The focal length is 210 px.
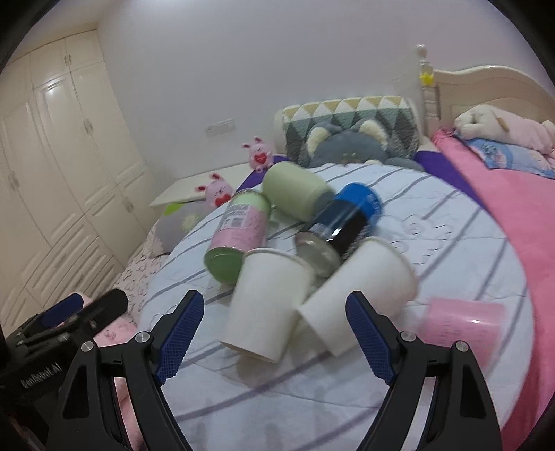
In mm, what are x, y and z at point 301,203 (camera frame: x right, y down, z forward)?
(37, -47, 292)

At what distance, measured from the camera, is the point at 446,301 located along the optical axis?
11.7 centimetres

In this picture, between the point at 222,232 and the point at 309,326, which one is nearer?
the point at 309,326

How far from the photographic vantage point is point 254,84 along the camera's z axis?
39.60 inches

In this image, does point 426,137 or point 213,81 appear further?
point 213,81

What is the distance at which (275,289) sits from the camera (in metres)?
0.17

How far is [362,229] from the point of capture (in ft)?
0.74

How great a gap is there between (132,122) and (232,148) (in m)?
1.04

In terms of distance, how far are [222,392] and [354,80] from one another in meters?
1.26

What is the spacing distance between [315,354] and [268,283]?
0.08m

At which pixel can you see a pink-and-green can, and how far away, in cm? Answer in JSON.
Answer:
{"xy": [239, 232], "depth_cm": 24.6}

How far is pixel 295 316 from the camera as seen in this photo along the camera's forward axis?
17.4 cm

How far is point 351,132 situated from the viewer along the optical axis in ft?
2.62

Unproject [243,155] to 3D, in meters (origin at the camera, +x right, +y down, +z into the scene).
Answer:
(-0.211, -0.559, 1.374)

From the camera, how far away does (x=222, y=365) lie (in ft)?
0.59

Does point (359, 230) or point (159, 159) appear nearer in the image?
point (359, 230)

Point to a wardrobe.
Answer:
(52, 156)

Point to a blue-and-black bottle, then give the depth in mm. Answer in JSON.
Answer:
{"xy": [347, 222], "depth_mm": 217}

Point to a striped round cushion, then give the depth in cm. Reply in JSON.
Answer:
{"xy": [434, 215], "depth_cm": 25.0}

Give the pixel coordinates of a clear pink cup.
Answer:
(461,326)

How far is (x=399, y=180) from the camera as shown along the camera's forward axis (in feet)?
1.11

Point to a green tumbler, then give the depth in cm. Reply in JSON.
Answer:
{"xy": [295, 194], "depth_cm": 29.8}

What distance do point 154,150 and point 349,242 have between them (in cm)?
188.8
